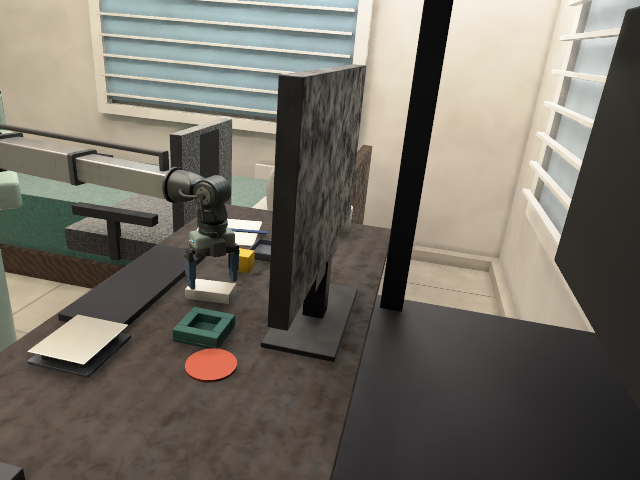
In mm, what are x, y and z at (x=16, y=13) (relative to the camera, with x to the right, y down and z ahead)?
(-2163, -1614, 3447)

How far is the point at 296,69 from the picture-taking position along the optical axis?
3.113 meters

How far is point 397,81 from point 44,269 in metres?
2.353

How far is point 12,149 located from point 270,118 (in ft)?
7.230

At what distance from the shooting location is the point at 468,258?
3270 mm

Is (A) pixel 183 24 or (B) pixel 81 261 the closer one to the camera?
(B) pixel 81 261

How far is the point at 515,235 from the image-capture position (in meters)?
2.919

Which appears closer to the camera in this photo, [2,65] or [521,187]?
[521,187]

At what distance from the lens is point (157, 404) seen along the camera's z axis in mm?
842

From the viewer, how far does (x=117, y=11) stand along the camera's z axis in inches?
127.39

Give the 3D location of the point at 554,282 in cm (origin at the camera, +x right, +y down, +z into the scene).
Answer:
(99.0, 17.9, 204.1)

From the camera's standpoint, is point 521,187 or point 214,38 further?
point 214,38

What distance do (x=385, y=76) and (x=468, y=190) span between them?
915mm

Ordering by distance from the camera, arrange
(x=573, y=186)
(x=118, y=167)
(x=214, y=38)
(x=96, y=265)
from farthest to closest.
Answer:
(x=214, y=38)
(x=96, y=265)
(x=573, y=186)
(x=118, y=167)

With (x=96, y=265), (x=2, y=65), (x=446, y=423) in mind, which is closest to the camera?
(x=446, y=423)

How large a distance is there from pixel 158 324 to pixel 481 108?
2.560 metres

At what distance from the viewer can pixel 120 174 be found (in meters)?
1.136

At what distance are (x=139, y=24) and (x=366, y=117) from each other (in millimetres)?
1643

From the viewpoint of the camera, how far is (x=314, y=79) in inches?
27.83

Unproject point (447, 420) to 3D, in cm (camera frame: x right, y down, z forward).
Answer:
(10.4, 14.7, 39.4)

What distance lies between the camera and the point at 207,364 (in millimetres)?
945

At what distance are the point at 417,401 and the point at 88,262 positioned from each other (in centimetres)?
254.7

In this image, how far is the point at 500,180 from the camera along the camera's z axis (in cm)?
312.2
